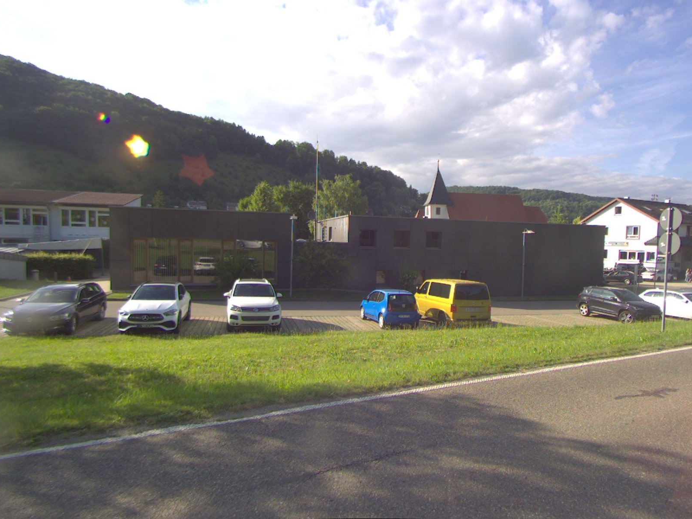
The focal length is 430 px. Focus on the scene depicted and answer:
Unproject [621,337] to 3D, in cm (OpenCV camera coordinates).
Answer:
(572, 155, 850)

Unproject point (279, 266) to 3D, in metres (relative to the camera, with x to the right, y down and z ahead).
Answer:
(-4.36, 0.47, 28.61)

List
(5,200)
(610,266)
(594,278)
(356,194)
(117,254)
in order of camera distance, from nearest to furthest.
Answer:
(117,254) → (594,278) → (5,200) → (610,266) → (356,194)

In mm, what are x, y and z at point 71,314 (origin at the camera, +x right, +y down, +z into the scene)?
(-9307, 1803, 15070)

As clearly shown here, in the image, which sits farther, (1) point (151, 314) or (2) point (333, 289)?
(2) point (333, 289)

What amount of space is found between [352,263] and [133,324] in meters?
15.2

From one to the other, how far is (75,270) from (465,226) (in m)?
30.8

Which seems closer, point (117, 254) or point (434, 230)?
point (117, 254)

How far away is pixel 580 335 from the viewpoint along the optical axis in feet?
31.4

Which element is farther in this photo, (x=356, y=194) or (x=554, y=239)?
(x=356, y=194)

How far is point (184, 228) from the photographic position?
27.1 meters

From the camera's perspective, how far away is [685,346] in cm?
747

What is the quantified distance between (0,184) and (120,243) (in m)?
34.4

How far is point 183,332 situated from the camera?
46.0 ft

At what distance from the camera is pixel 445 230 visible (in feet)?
103

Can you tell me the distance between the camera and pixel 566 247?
111 feet

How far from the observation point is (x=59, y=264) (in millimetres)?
34906

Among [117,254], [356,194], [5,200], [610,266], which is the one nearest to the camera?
[117,254]

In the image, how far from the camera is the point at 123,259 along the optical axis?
87.1 feet

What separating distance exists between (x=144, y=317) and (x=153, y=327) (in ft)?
4.49

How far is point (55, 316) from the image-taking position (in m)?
14.1

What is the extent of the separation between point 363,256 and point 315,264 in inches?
171

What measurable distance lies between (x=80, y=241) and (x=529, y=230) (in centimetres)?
3757
